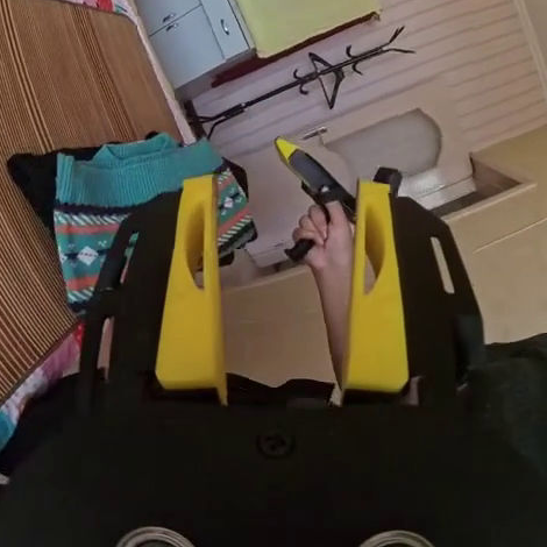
Between the spot at pixel column 219, row 96 and the spot at pixel column 517, row 298, the lens is nearest to the spot at pixel column 517, row 298.
The distance of the spot at pixel column 265, row 140 from the spot at pixel column 219, row 96 is about 0.49 m.
Going straight from the spot at pixel column 517, row 298 to the spot at pixel column 517, row 35 covers 2.19 m.
In the real scene, the spot at pixel column 48, row 130 and the spot at pixel column 455, row 1 are separated by 2.60 m, point to point.
Comparing the spot at pixel column 265, row 140 with the spot at pixel column 62, row 12, the nearer to the camera is the spot at pixel column 62, row 12.
The estimated depth of the spot at pixel column 455, row 1 from the camera is 1.54 m.
When the spot at pixel column 48, row 130 and the spot at pixel column 517, row 35 are compared by camera distance, the farther is the spot at pixel column 517, row 35.
